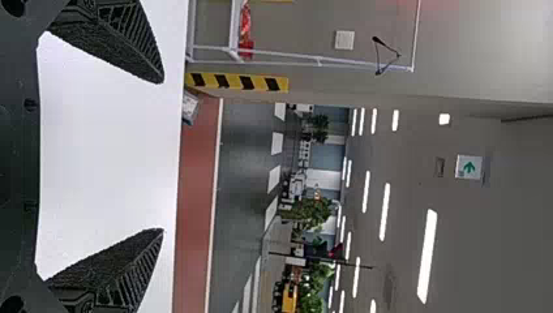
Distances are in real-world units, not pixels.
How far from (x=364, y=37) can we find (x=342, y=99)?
0.55 meters

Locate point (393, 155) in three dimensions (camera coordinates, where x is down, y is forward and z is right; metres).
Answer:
(0.012, 5.921, 2.449)

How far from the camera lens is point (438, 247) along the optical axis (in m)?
3.46

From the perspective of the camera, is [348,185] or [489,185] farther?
[348,185]

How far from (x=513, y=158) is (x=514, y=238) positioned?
25.48 inches

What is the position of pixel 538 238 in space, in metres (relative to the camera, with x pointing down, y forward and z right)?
(0.595, 2.012, 1.878)

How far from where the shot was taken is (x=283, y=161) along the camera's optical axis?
8970 mm

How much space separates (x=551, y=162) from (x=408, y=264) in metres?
2.96

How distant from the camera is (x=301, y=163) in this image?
12.71 metres

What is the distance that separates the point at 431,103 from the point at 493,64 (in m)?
0.43

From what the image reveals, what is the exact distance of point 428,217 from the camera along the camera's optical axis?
149.58 inches

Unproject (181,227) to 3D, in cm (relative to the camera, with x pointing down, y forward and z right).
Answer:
(66.4, 258.7, -86.9)

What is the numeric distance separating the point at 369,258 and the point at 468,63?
19.834 ft

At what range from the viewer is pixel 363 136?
946.6cm

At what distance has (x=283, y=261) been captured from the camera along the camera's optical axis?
1005.1 cm

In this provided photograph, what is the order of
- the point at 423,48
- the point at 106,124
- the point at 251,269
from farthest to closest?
the point at 251,269 → the point at 423,48 → the point at 106,124

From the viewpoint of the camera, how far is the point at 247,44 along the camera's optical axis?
1.92m

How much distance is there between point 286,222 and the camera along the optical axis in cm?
894.1

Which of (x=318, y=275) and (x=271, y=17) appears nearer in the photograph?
(x=271, y=17)

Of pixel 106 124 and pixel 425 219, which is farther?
pixel 425 219

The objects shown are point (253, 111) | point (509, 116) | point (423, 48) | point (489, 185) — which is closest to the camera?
point (423, 48)

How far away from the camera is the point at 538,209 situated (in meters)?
2.04

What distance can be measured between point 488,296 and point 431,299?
1.20 metres
